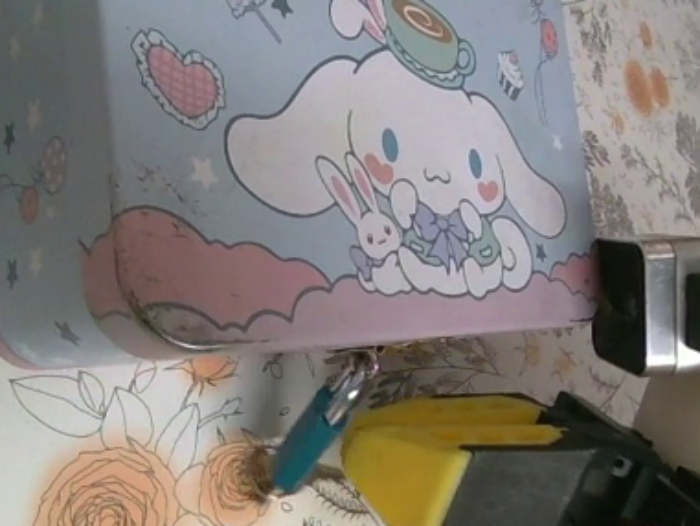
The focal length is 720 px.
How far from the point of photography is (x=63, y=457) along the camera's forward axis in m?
0.178

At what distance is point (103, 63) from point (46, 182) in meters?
0.033

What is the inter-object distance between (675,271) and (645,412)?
0.057m

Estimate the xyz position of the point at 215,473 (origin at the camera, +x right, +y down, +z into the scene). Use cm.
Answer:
(-4.0, 6.2, 20.8)

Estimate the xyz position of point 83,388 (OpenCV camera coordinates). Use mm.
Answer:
(-70, 33, 185)

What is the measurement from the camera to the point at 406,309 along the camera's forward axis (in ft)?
0.555

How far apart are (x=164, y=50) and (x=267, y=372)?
0.389 ft

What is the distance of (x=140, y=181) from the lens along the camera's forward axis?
0.130m

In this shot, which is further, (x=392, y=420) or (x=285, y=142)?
(x=392, y=420)

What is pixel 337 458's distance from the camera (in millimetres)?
241

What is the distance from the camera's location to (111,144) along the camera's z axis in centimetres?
12.7

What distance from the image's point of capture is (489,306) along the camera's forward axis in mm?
190

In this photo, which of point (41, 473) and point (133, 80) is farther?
point (41, 473)

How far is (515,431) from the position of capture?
211mm

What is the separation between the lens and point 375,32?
0.182 meters

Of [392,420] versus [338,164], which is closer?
[338,164]

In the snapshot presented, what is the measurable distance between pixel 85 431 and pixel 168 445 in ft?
0.081

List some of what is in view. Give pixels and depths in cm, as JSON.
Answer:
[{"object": "padlock", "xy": [311, 434], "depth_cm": 20.5}, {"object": "pastel cartoon tin", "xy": [285, 137], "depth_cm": 15.4}]
